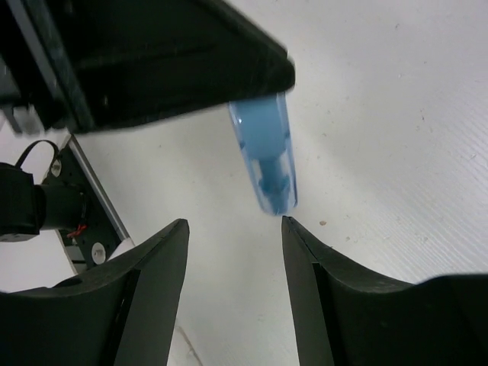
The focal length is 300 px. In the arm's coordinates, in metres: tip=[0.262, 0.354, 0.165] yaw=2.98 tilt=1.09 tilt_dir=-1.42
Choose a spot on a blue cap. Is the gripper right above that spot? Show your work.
Blue cap: pixel (261, 126)
Going straight down, the gripper lands at: (319, 223)
Error right in the picture ≈ 0.020 m (measured in the arm's xy plane; from this camera angle, the point appears left of the landing spot)
Error up in the picture ≈ 0.044 m
Picture right, in the arm's axes = (cos(yaw), sin(yaw)) = (cos(2.98), sin(2.98)) = (-0.987, 0.161)
Picture up, in the arm's axes = (-sin(yaw), cos(yaw)) = (-0.161, -0.987)
Move = error right * picture right + error up * picture up = 0.020 * (-0.987, 0.161) + 0.044 * (-0.161, -0.987) = (-0.027, -0.040) m
New position = tip + move = (0.262, 0.354) + (-0.027, -0.040) = (0.235, 0.314) m
Distance to move = sqrt((-0.027)^2 + (-0.040)^2) = 0.048 m
Lined up (within 0.02 m)? 0.048 >= 0.02, so no
